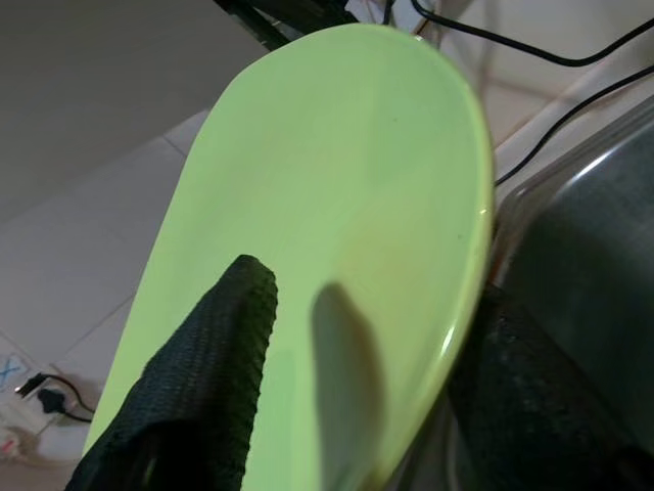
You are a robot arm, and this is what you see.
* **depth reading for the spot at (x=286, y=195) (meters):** 0.162
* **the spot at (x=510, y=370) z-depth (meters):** 0.066
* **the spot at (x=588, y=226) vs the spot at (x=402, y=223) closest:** spot at (x=402, y=223)
